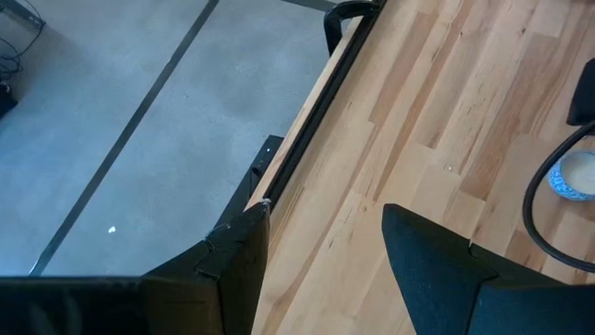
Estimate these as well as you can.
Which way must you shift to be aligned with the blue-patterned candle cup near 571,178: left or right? Horizontally, the blue-patterned candle cup near 571,178 is offset from the gripper to the right.
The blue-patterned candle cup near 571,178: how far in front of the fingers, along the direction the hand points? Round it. In the pointing direction, the distance still to close between the jaws and the blue-patterned candle cup near 571,178 is 26 cm.
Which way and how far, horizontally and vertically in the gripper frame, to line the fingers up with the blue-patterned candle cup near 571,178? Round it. To line the gripper up with the blue-patterned candle cup near 571,178 in its own frame, it should move 34 cm right and 8 cm down.
